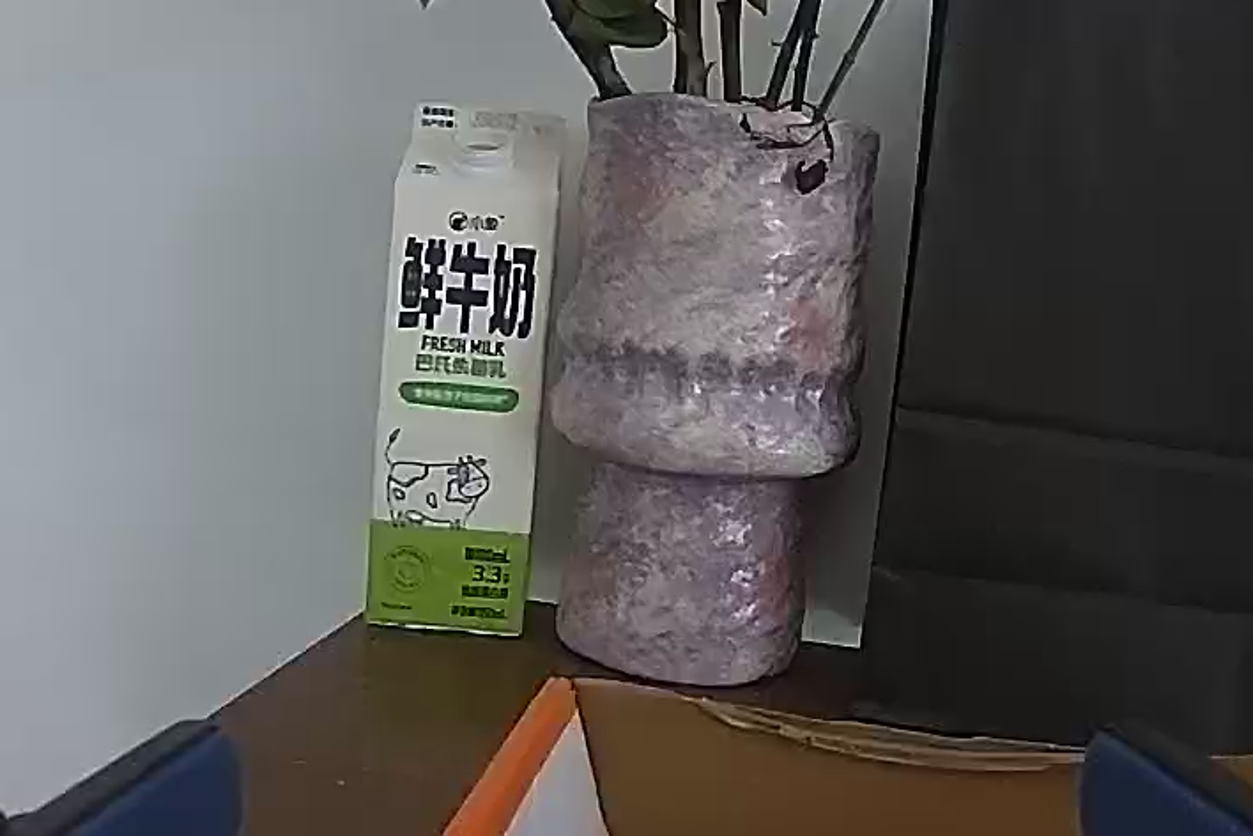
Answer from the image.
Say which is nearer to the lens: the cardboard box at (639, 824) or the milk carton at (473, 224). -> the cardboard box
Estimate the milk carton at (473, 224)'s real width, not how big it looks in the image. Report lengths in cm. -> roughly 6.9 cm
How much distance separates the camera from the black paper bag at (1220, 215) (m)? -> roughly 0.496 m
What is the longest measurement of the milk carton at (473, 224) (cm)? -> roughly 23.2 cm
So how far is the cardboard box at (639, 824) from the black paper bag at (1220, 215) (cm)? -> roughly 33.4 cm
